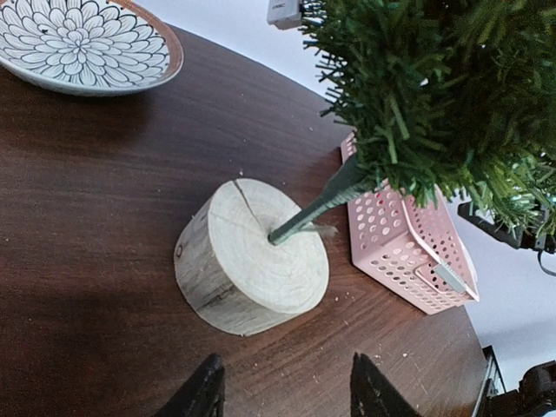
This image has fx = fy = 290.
In a per-half count of items, which half's total, left or right, does the patterned bowl at pixel (70, 47) not add to?
Right.
Which side border of the image, right or left, has less space between it and the pink perforated basket at pixel (408, 247)?
Right.
Tapping the pink perforated basket at pixel (408, 247) on its right edge sends it which way, toward the centre or away from the centre of the image?
Toward the centre.
